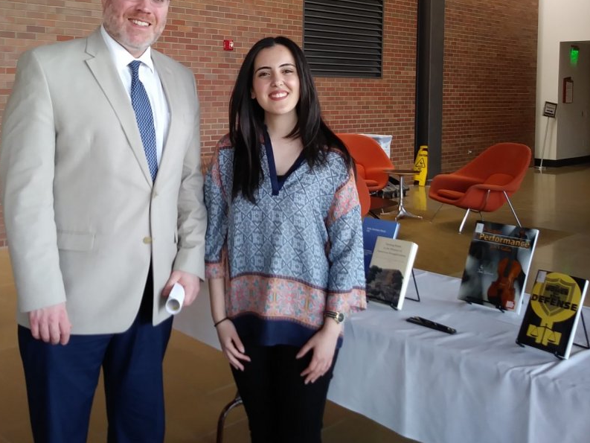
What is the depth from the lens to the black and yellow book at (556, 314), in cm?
180.9
